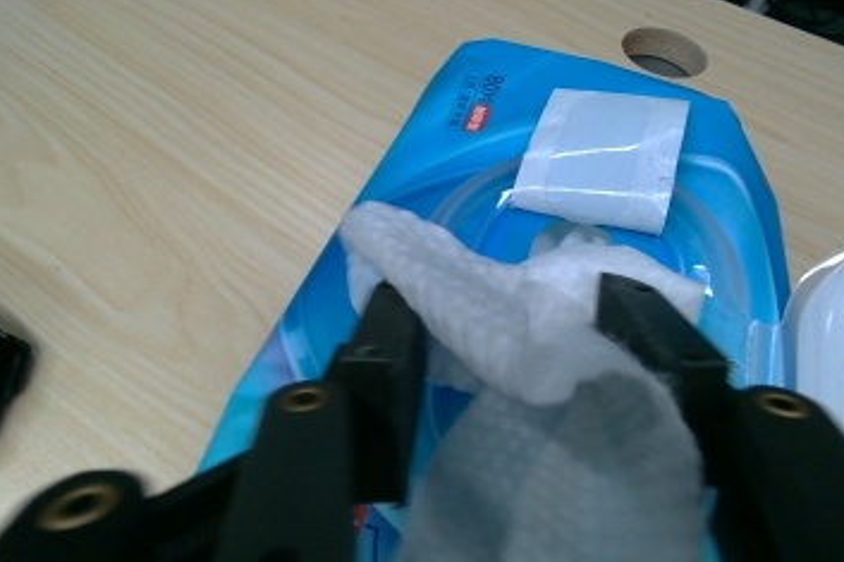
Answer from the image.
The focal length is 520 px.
The white sticker located at (603,156) lies at roughly 13.4 cm from the camera.
A grasp on the white sticker located at (603,156) requires a jaw opening of about 3.7 cm.
